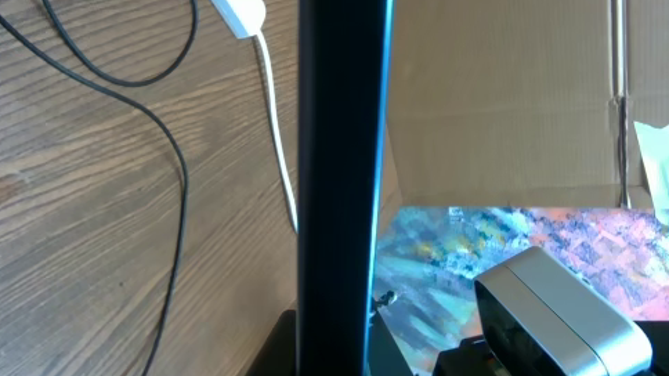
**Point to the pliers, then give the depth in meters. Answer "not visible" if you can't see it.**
not visible

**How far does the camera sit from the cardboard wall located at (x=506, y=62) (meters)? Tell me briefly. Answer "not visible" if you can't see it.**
0.862m, roughly.

